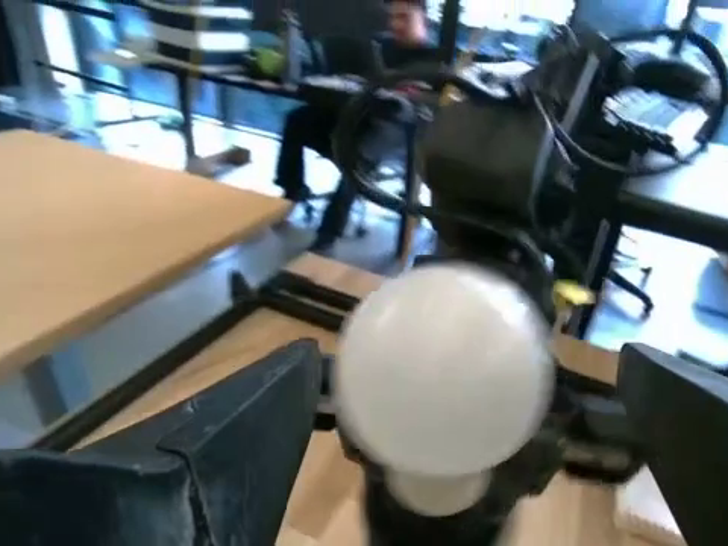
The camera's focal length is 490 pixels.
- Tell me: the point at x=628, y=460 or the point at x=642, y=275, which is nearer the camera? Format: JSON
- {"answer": "point at x=628, y=460"}
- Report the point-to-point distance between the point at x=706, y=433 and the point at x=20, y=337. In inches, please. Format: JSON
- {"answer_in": 25.3}
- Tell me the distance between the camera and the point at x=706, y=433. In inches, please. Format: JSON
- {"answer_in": 2.8}
